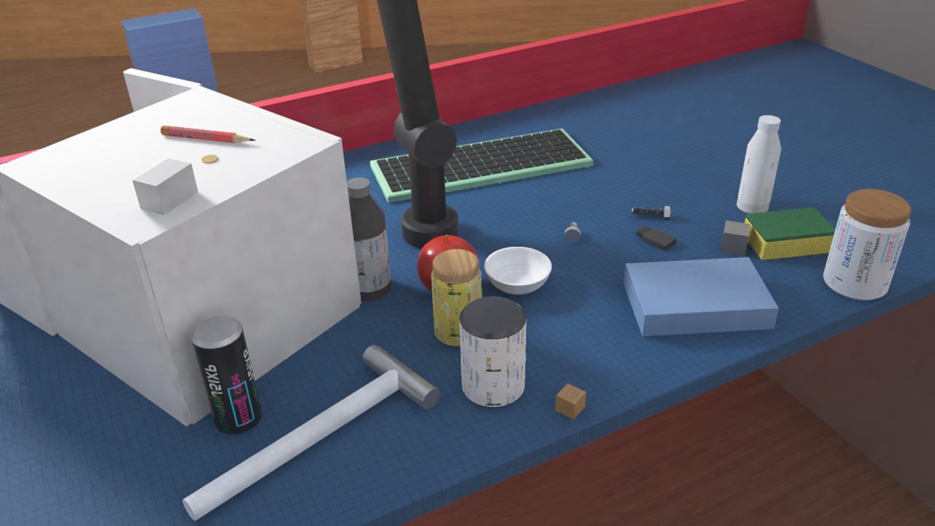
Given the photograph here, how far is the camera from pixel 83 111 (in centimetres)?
392.5

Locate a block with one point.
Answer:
[570, 401]

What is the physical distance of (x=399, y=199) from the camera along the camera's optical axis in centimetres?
134.1

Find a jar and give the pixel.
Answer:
(453, 291)

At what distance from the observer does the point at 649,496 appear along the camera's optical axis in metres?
2.009

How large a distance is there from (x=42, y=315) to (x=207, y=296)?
1.019 feet

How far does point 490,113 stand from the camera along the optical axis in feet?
5.255

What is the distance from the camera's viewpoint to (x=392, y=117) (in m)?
1.505

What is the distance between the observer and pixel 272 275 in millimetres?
968

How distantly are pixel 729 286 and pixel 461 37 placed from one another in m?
3.674

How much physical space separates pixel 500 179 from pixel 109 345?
662mm

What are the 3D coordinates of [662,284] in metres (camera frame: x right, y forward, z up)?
(0.253, 1.087, -0.028)

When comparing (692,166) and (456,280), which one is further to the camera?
(692,166)

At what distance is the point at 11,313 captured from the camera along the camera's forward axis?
1.126 metres

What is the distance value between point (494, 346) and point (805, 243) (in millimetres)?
539

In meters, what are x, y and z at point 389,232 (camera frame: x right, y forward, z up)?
(-0.118, 1.270, 0.046)

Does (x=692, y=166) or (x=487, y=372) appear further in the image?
(x=692, y=166)

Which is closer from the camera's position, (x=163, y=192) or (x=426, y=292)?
(x=163, y=192)

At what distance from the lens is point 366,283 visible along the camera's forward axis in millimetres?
1113
